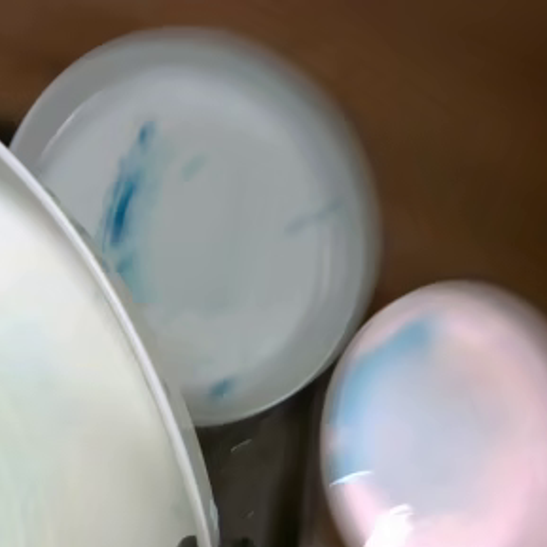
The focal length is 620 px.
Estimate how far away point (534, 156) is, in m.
0.429
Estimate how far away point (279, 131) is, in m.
0.329
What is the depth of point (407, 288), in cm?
37.0
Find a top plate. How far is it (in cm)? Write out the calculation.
Position in the image: (188, 148)
Opposite edges: (114, 41), (328, 360)
Apparent span = √((328 - 114)² + (360 - 41)²) = 384 px
Actual span ≈ 20.0 cm
Distance from the camera = focal length · actual span / apparent span = 620 · 20.0 / 384 = 32.3 cm
